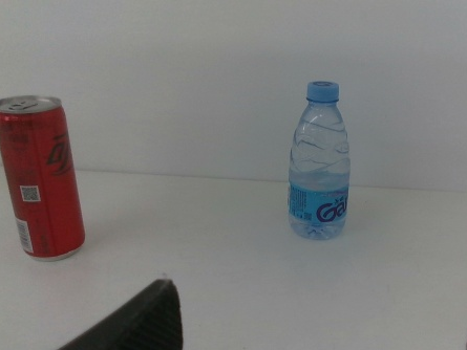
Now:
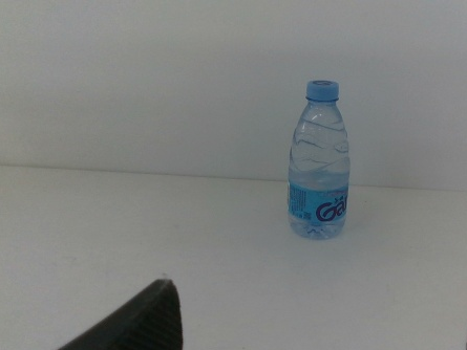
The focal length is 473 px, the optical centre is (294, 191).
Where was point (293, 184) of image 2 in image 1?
[293, 185]
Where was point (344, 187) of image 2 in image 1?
[345, 187]
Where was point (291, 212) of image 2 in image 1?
[291, 212]
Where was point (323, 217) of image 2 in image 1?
[324, 218]
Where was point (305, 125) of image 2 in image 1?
[306, 126]
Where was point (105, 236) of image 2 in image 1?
[106, 236]
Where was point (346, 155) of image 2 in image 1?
[347, 156]
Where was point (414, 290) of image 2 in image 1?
[414, 291]
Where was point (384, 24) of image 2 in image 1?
[384, 25]
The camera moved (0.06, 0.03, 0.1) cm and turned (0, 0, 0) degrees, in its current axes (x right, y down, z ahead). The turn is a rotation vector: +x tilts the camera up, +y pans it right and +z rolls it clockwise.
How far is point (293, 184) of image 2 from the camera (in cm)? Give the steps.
Match in image 1: (293, 185)
Lens distortion: small
Without the rotation = (293, 185) rotated by (0, 0, 0) degrees = (293, 185)
Disparity in y = 185 − 184 = 1 px, too small to triangulate
Depth ≈ 50.2 cm
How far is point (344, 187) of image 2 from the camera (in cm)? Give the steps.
Match in image 1: (345, 187)
Lens distortion: small
Without the rotation = (345, 187) rotated by (0, 0, 0) degrees = (345, 187)
Disparity in x = 345 − 344 = 1 px, too small to triangulate
Depth ≈ 50.3 cm
